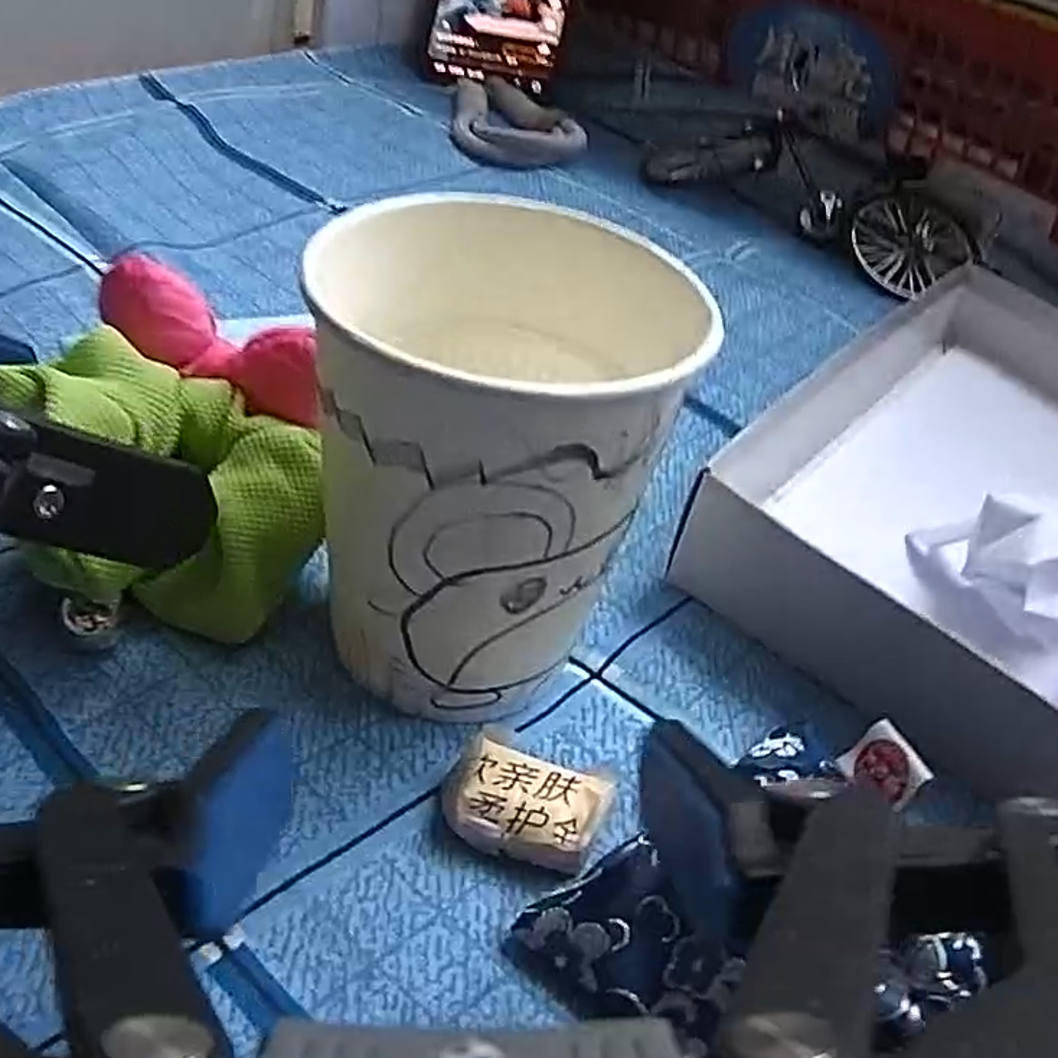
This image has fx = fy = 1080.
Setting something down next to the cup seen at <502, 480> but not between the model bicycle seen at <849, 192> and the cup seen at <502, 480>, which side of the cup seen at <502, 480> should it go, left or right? left
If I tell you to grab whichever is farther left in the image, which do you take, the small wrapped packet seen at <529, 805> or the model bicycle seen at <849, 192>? the small wrapped packet
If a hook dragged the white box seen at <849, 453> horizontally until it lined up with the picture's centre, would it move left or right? left
